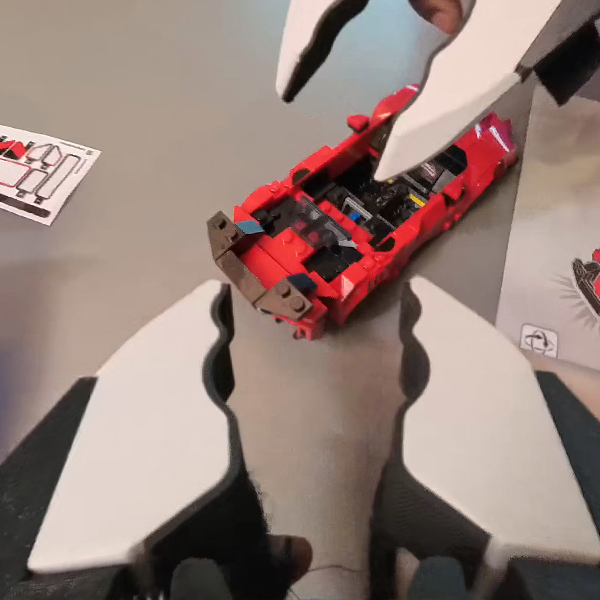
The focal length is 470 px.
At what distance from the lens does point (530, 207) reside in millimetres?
241

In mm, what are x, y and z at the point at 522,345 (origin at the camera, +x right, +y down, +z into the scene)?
(98, 20, 204)

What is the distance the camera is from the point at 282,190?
0.216m

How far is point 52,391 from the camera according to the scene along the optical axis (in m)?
0.200

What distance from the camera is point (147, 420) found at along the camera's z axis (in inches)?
3.26

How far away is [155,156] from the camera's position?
26.2 cm

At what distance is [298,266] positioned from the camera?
0.194 metres

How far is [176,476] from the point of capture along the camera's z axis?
0.072 meters

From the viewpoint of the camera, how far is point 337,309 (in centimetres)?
19.5

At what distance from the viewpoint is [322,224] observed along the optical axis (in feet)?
0.659
